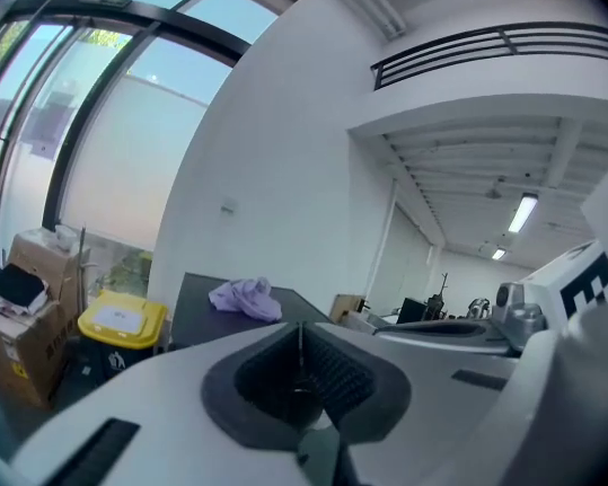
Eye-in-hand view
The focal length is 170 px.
Depth reading at the machine at pixel (197, 297)?

around 0.51 m

Report the point-to-point distance between the surface at (378, 284) and the surface at (186, 281).

around 2.88 m

Determine whether the surface at (389, 134) is positioned farther from the camera than the surface at (290, 86). Reply YES or NO.

YES

